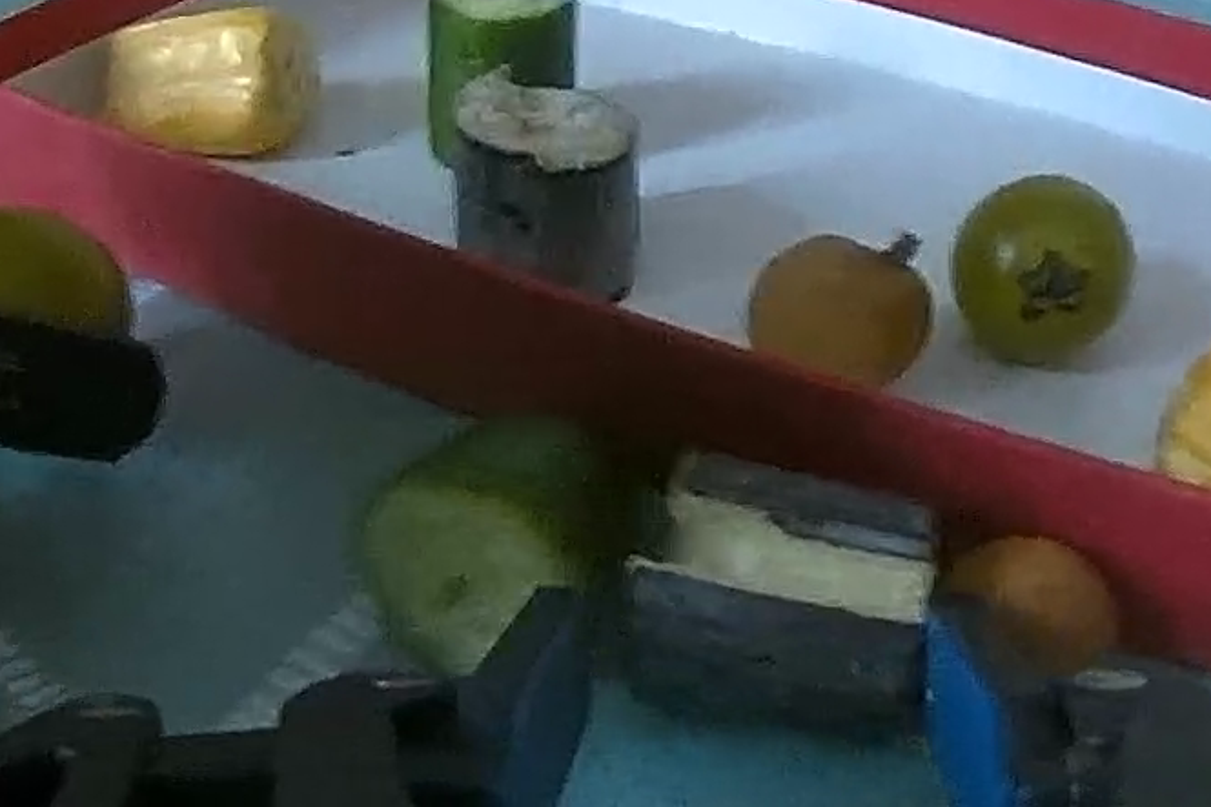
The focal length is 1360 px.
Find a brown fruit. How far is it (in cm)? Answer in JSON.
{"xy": [851, 310], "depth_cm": 23.0}
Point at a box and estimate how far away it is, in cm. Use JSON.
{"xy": [809, 81], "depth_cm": 35.2}
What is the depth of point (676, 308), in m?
0.258
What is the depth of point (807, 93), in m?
0.346
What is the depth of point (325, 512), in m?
0.200
